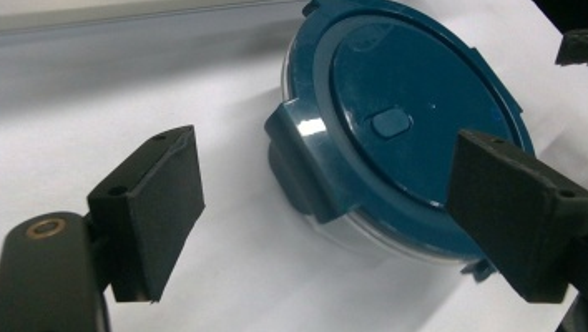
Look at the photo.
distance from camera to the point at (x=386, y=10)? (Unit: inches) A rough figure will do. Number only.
8

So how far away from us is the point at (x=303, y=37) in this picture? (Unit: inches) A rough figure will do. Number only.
6

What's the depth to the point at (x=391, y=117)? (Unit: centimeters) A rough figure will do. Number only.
16

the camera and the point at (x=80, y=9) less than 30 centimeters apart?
yes

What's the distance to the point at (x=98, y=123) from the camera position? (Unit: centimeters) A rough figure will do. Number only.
18

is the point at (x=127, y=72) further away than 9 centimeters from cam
yes

